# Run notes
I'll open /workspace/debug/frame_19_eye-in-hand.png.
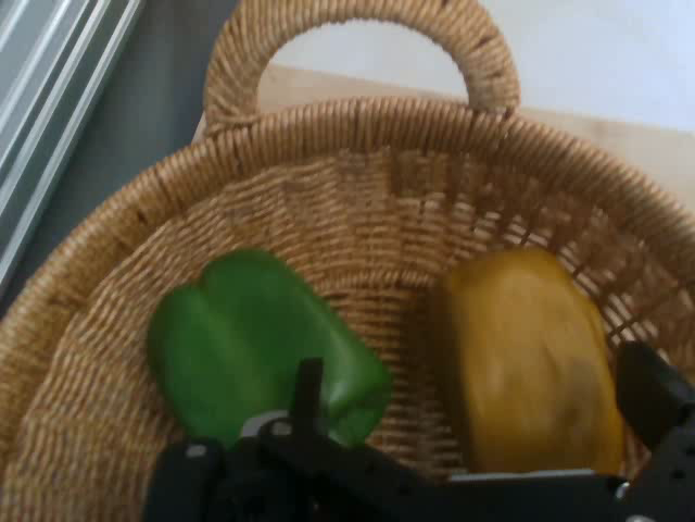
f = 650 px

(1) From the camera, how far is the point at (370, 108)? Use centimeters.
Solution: From the lens, the point at (370, 108) is about 22.8 cm away.
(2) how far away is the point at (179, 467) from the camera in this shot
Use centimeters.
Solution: The range from the camera to the point at (179, 467) is 11.6 cm.
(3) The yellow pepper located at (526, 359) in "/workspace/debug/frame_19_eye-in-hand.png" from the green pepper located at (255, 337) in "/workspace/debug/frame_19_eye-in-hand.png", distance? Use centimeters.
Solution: Measured in 3D, the distance from the yellow pepper located at (526, 359) in "/workspace/debug/frame_19_eye-in-hand.png" to the green pepper located at (255, 337) in "/workspace/debug/frame_19_eye-in-hand.png" is 8.5 cm.
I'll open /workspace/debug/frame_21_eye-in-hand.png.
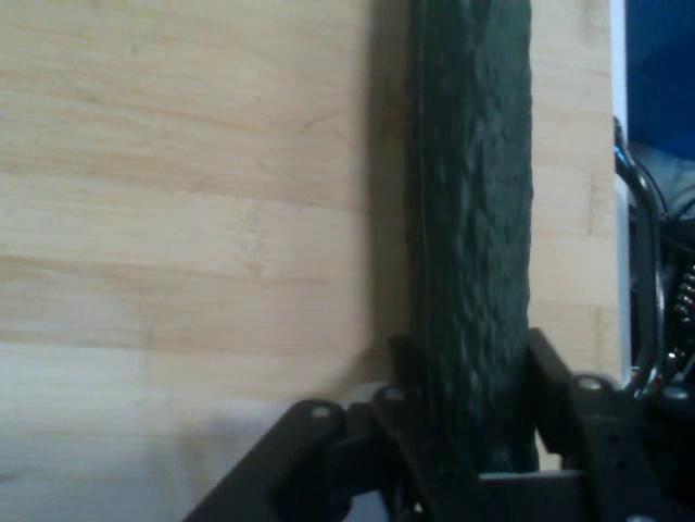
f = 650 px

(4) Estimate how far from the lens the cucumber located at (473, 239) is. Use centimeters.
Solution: The camera depth at the cucumber located at (473, 239) is 16.2 cm.
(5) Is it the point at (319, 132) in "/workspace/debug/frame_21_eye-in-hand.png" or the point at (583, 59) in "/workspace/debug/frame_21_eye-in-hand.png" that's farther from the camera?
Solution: Comparing how far the point at (319, 132) in "/workspace/debug/frame_21_eye-in-hand.png" and the point at (583, 59) in "/workspace/debug/frame_21_eye-in-hand.png" are from the camera, the farther is the point at (583, 59) in "/workspace/debug/frame_21_eye-in-hand.png".
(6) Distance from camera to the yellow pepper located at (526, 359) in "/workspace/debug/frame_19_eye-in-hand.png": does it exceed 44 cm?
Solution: No.
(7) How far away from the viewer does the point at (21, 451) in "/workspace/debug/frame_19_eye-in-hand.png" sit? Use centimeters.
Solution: From where the picture was taken, the point at (21, 451) in "/workspace/debug/frame_19_eye-in-hand.png" is about 22.1 cm away.
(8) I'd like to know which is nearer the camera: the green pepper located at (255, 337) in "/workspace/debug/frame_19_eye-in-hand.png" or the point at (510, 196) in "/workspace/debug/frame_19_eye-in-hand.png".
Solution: Looking at the green pepper located at (255, 337) in "/workspace/debug/frame_19_eye-in-hand.png" and the point at (510, 196) in "/workspace/debug/frame_19_eye-in-hand.png", what sits nearer the lens is the green pepper located at (255, 337) in "/workspace/debug/frame_19_eye-in-hand.png".
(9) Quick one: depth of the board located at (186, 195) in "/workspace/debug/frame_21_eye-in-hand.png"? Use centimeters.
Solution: From where the picture was taken, the board located at (186, 195) in "/workspace/debug/frame_21_eye-in-hand.png" is about 19.7 cm away.
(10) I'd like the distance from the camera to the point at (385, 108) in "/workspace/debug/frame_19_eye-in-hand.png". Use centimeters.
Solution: The camera sees the point at (385, 108) in "/workspace/debug/frame_19_eye-in-hand.png" at a depth of 22.7 cm.
